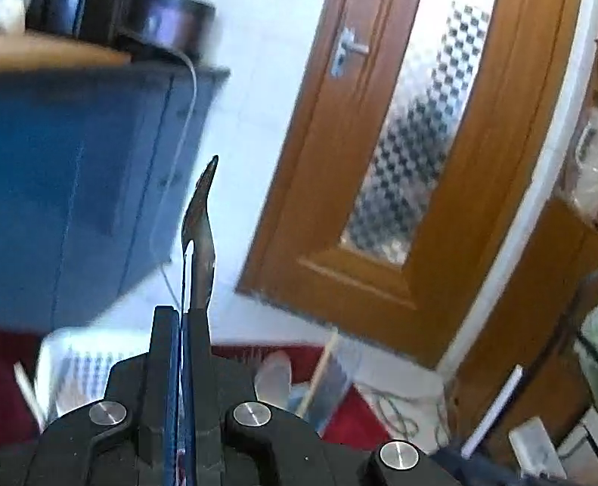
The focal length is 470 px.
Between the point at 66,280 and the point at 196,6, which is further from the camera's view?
the point at 196,6

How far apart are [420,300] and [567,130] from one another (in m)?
0.807

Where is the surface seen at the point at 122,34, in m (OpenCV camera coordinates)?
(-0.512, -0.629, 1.229)

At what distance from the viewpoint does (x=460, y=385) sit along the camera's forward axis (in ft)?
5.092

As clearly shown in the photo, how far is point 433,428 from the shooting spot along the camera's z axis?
4.724ft

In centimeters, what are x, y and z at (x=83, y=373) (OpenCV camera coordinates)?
(-18.5, 12.1, 37.2)

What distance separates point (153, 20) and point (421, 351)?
1.510m

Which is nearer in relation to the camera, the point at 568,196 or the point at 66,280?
the point at 66,280

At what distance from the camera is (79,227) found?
39.20 inches

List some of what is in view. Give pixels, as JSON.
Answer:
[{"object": "thin metal spoon", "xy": [198, 240]}]

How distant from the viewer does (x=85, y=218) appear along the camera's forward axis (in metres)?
1.009

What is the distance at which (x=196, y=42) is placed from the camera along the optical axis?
1.332 m

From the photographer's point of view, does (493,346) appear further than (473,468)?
Yes

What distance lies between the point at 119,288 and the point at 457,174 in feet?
3.881

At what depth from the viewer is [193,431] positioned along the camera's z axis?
0.078 m

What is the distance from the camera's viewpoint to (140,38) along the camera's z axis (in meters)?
1.228

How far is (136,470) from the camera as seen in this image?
69mm

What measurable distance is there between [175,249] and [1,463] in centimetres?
180.0
